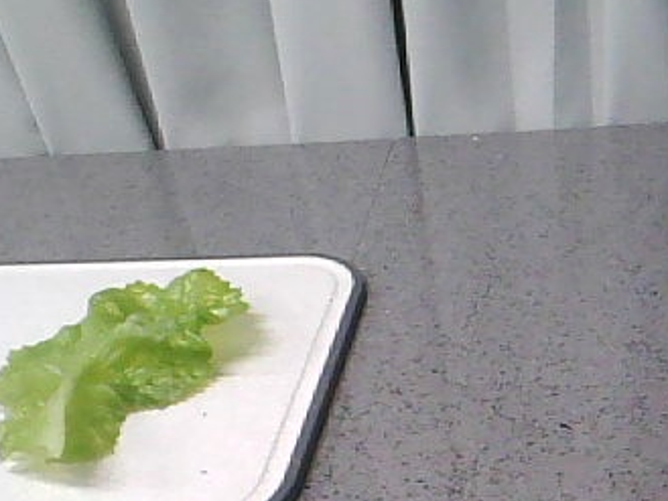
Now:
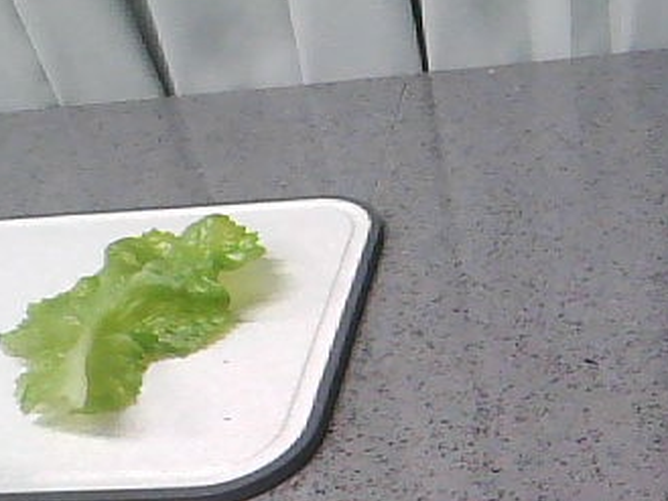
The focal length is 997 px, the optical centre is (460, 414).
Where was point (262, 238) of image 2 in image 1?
[246, 293]
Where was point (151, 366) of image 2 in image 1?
[129, 416]
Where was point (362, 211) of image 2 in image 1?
[345, 270]
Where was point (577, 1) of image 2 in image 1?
[560, 75]
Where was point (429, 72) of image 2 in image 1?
[415, 137]
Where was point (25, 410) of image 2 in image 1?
[1, 458]
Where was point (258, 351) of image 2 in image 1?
[237, 405]
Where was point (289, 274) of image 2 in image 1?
[271, 330]
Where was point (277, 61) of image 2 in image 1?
[266, 120]
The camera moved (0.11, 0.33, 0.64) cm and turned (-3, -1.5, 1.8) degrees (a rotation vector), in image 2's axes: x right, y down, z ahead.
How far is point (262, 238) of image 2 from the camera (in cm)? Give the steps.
In image 1: (246, 293)
Lens distortion: small
Corrected for the turn = (246, 293) rotated by (3, 1.5, -1.8) degrees = (267, 247)
Disparity in y = 247 − 238 = 9 px, too small to triangulate
Estimated depth ≈ 54.9 cm
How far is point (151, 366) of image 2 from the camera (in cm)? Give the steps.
In image 1: (129, 416)
Lens distortion: small
Corrected for the turn = (129, 416) rotated by (3, 1.5, -1.8) degrees = (157, 374)
Disparity in y = 374 − 366 = 8 px, too small to triangulate
Estimated depth ≈ 46.7 cm
